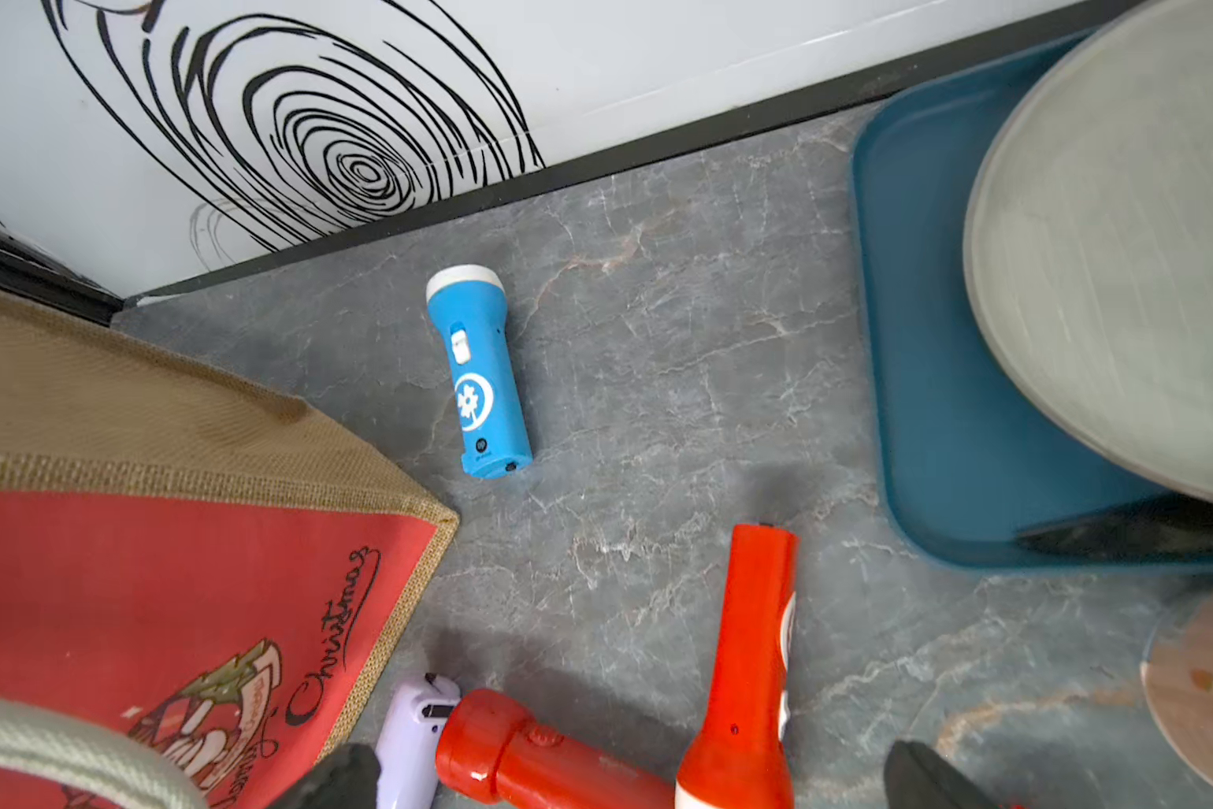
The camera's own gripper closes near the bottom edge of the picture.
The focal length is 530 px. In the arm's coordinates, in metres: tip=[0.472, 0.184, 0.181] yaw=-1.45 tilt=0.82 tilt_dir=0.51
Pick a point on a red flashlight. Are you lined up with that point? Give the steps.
Red flashlight: pixel (748, 694)
Where the gripper would land, going straight down: (758, 694)
Offset right in the picture ≈ -0.004 m
Offset up in the picture ≈ 0.000 m
Picture right, in the arm's axes = (cos(yaw), sin(yaw)) = (cos(-1.45), sin(-1.45)) = (0.121, -0.993)
Picture up, in the arm's axes = (-sin(yaw), cos(yaw)) = (0.993, 0.121)
Move = offset right × picture right + offset up × picture up = -0.004 × (0.121, -0.993) + 0.000 × (0.993, 0.121) = (0.000, 0.004) m
Goal = tip + move = (0.472, 0.184) + (0.000, 0.004) = (0.472, 0.188) m
Distance to move = √(0.000² + 0.004²) = 0.004 m
Lined up (within 0.02 m)? 0.004 < 0.02, so yes
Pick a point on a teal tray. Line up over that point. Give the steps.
Teal tray: pixel (940, 407)
Where the gripper would land, going straight down: (758, 694)
Offset right in the picture ≈ 0.083 m
Offset up in the picture ≈ 0.113 m
Picture right, in the arm's axes = (cos(yaw), sin(yaw)) = (cos(-1.45), sin(-1.45)) = (0.121, -0.993)
Picture up, in the arm's axes = (-sin(yaw), cos(yaw)) = (0.993, 0.121)
Move = offset right × picture right + offset up × picture up = 0.083 × (0.121, -0.993) + 0.113 × (0.993, 0.121) = (0.122, -0.069) m
Goal = tip + move = (0.472, 0.184) + (0.122, -0.069) = (0.594, 0.115) m
Distance to move = √(0.122² + (-0.069)²) = 0.140 m
Lined up to begin with (within 0.02 m)? 0.140 ≥ 0.02, so no
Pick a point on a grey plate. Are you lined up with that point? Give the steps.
Grey plate: pixel (1203, 245)
Where the gripper would land, going straight down: (758, 694)
Offset right in the picture ≈ 0.177 m
Offset up in the picture ≈ 0.158 m
Picture right, in the arm's axes = (cos(yaw), sin(yaw)) = (cos(-1.45), sin(-1.45)) = (0.121, -0.993)
Picture up, in the arm's axes = (-sin(yaw), cos(yaw)) = (0.993, 0.121)
Move = offset right × picture right + offset up × picture up = 0.177 × (0.121, -0.993) + 0.158 × (0.993, 0.121) = (0.178, -0.157) m
Goal = tip + move = (0.472, 0.184) + (0.178, -0.157) = (0.650, 0.027) m
Distance to move = √(0.178² + (-0.157)²) = 0.237 m
Lined up (within 0.02 m)? 0.237 ≥ 0.02, so no
